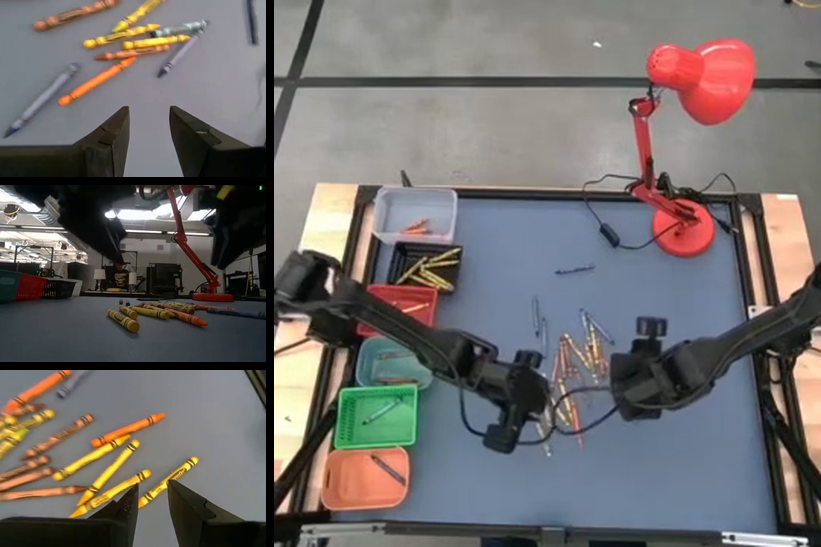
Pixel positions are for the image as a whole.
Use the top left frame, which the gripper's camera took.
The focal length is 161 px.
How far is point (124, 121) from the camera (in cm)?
8.0
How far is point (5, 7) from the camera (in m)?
0.140
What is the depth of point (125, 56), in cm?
17.9
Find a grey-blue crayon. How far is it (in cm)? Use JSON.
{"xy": [38, 103], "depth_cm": 15.4}
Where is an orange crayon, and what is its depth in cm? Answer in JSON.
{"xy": [96, 80], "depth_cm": 16.7}
